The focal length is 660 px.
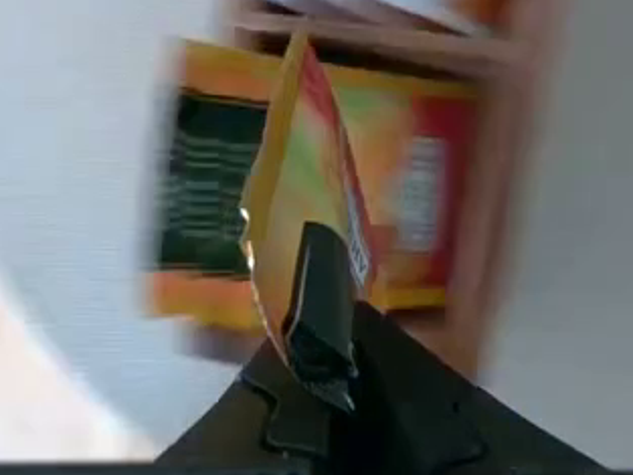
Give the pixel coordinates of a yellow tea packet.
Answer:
[294,156]

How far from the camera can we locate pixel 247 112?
5.76 inches

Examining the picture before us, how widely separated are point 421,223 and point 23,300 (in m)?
0.15

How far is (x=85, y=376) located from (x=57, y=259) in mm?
43

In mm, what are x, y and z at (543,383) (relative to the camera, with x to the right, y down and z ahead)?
(71, 45, 209)

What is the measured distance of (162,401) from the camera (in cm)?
23.0

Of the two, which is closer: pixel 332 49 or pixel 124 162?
pixel 332 49

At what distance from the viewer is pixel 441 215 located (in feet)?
0.55

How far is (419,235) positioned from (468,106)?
34 mm

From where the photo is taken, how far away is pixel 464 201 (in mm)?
168

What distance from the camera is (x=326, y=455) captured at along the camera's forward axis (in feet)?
0.20

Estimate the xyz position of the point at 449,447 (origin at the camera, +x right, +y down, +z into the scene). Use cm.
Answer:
(1.3, 2.0, 6.3)

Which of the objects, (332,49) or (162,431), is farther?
(162,431)

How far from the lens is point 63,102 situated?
22.0cm

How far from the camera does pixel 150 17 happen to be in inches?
8.33

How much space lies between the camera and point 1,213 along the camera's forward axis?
23.0 centimetres

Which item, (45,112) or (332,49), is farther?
(45,112)

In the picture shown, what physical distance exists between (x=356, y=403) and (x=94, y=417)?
179 mm
